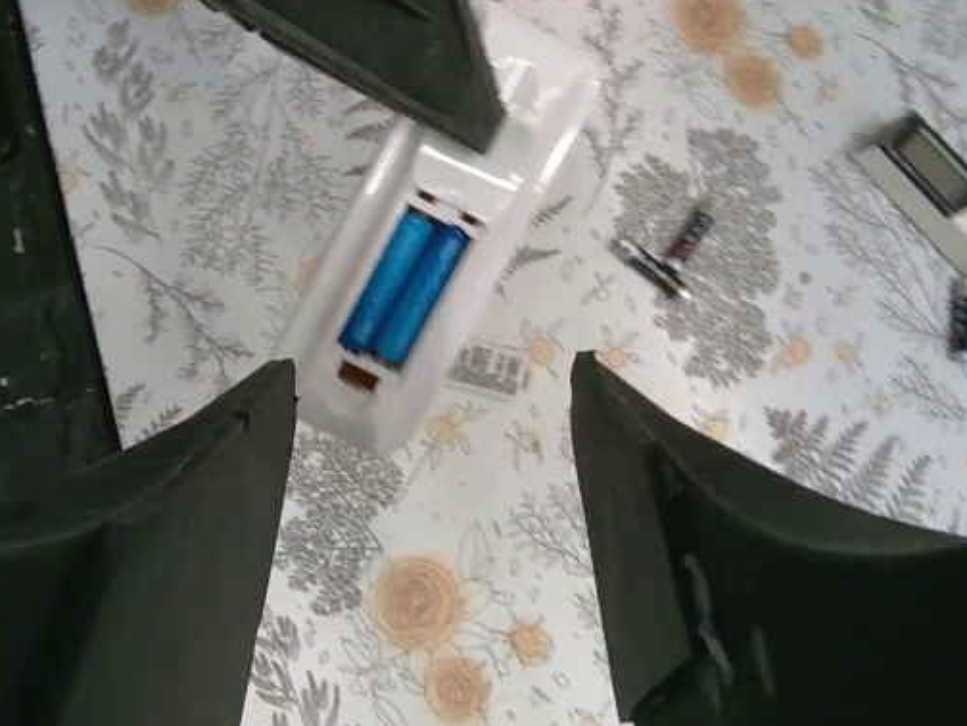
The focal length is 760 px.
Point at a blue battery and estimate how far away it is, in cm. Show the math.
Location: (415, 227)
Endpoints: (351, 350), (422, 216)
Size in the image = √((422 - 351)² + (350 - 216)²) = 152 px
True size ≈ 4.2 cm
Distance from the camera = focal length × true size / size in the image = 760 × 4.2 / 152 = 21.0 cm
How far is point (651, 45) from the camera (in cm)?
39.0
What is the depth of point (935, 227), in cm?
38.0
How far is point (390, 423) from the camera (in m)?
0.218
